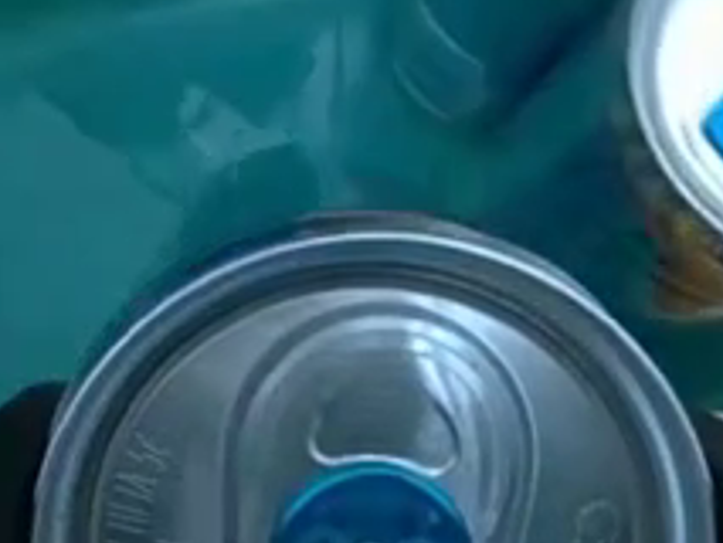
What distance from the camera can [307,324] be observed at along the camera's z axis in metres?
0.079

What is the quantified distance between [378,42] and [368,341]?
202 mm

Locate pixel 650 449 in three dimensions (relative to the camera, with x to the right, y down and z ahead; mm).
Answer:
(20, 12, 80)

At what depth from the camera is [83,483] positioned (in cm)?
7.6

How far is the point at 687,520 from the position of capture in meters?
0.079

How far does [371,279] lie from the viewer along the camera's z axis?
0.259ft

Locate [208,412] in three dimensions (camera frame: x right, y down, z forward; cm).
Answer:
(-1.1, 1.0, 7.8)

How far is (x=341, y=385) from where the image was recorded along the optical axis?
7.9 cm

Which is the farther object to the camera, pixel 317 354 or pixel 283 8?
pixel 283 8

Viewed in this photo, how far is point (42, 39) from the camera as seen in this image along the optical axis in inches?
10.25

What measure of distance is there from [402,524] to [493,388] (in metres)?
0.012

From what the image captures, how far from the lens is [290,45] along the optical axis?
26.9 centimetres

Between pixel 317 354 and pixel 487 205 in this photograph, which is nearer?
pixel 317 354

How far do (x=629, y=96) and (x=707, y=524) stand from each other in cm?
6.8

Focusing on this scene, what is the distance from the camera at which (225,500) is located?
78mm

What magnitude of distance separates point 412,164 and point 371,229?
0.191m
